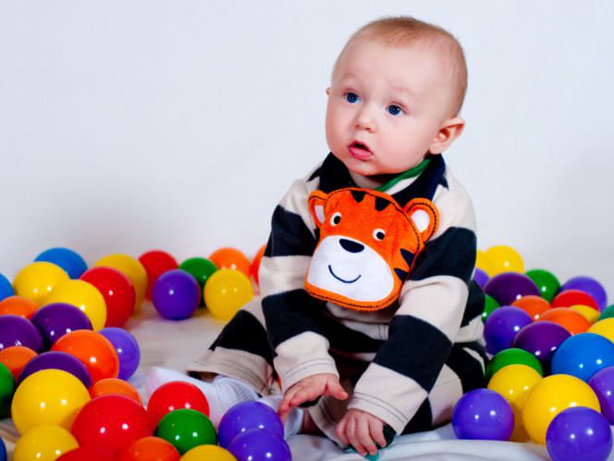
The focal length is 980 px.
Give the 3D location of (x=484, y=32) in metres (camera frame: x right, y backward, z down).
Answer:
(0.65, -3.58, -0.72)

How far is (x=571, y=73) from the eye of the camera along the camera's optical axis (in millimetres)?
3596

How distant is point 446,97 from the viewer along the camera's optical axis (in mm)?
1858

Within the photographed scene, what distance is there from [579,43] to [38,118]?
198 cm

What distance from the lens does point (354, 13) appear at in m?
3.58

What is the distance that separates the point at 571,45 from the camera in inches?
141

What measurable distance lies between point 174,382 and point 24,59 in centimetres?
203

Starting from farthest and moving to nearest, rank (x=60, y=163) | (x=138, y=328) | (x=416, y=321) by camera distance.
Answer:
(x=60, y=163) > (x=138, y=328) > (x=416, y=321)

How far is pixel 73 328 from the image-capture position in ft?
7.38

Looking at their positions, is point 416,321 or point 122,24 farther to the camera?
point 122,24

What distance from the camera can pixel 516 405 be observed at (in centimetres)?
199

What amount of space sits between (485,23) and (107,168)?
146cm

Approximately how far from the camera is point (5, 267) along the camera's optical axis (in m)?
3.26

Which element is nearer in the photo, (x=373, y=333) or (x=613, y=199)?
(x=373, y=333)

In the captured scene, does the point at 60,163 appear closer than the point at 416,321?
No

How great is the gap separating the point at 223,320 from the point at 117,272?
1.10ft

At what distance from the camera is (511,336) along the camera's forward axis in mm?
2391

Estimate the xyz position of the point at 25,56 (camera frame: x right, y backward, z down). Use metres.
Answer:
(-1.02, -3.55, -0.63)

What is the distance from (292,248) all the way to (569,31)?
6.54 feet

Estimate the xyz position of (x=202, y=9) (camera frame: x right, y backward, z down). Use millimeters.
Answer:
(-380, -3580, -806)

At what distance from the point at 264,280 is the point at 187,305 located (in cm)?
77

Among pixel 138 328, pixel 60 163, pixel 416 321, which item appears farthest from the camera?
pixel 60 163

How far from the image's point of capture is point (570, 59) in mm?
3590
